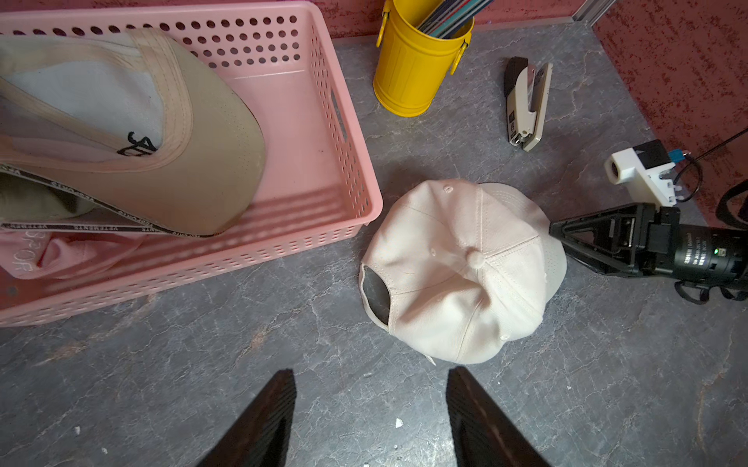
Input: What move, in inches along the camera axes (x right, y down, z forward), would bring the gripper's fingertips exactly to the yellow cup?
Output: 2.0, -9.3, 8.0
